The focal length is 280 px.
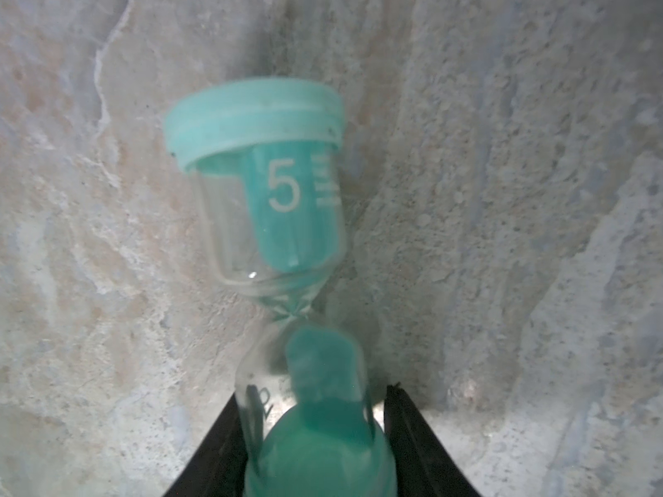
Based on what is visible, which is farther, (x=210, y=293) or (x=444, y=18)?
(x=210, y=293)

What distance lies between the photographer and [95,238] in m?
0.107

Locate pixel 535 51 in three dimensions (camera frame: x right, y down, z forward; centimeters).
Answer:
(5.8, -5.3, 8.2)

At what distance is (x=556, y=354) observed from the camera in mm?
95

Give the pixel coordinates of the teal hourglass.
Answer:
(279, 206)

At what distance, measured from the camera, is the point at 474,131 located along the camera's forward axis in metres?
0.087

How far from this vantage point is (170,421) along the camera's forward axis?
0.386ft

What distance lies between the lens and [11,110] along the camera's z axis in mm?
102

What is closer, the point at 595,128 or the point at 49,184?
the point at 595,128

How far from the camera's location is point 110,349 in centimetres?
11.5

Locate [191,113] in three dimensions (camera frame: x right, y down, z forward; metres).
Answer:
(-0.033, -0.029, 0.063)

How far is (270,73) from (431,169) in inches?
2.34

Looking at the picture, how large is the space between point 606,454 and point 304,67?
0.156 metres

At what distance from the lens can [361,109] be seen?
8.9 cm

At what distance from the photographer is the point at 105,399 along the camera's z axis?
12.0 cm

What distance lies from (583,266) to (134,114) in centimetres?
15.7

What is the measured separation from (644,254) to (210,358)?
148mm
